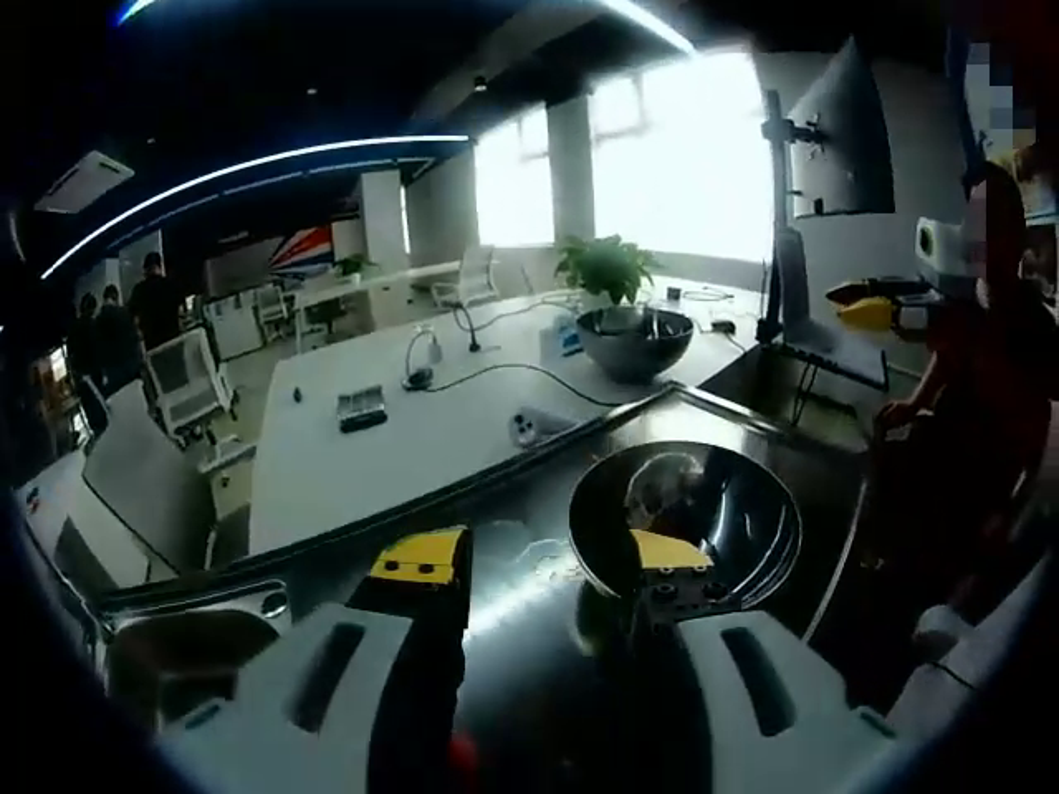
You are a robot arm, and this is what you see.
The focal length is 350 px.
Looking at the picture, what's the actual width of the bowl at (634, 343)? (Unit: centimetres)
22.9 cm.
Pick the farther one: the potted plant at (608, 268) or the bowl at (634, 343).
The potted plant.
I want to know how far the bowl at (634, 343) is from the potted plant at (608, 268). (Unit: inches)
21.9 in.
